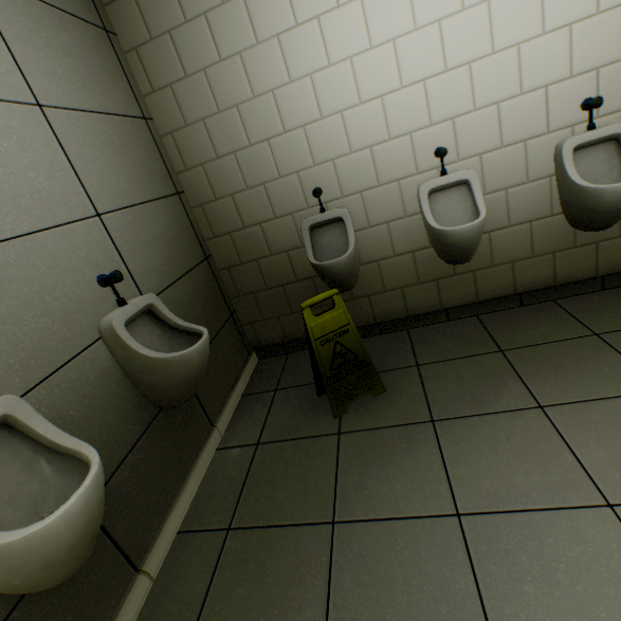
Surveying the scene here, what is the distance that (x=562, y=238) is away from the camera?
2.25 m

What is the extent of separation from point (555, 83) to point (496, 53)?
37 cm

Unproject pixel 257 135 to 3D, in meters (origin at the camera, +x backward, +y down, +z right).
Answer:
(-2.21, -1.16, -0.35)

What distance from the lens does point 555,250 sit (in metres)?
2.29

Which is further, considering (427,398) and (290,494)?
(427,398)

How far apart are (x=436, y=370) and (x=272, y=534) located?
1289mm

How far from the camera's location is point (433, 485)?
147cm

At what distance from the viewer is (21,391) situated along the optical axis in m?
1.13

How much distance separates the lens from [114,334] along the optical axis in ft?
4.80

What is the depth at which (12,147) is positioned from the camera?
1274 mm

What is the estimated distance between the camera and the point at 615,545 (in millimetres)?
1115

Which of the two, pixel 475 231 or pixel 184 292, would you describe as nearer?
pixel 475 231

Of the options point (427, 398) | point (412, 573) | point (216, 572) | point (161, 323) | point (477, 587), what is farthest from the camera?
point (427, 398)

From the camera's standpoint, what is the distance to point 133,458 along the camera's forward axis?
4.97 ft

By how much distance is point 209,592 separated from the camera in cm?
135

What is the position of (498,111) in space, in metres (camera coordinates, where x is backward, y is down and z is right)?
(-1.99, -1.17, 1.11)

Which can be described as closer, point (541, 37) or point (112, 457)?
point (112, 457)

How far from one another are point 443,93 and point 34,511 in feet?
8.74

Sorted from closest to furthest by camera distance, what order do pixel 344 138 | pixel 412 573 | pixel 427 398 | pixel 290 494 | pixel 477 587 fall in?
pixel 477 587 < pixel 412 573 < pixel 290 494 < pixel 427 398 < pixel 344 138

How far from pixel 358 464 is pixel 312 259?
4.13 ft

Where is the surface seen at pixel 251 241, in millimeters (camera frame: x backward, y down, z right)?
(-2527, -520, -447)

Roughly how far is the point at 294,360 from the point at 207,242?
115 cm

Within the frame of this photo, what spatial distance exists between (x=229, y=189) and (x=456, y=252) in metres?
1.59
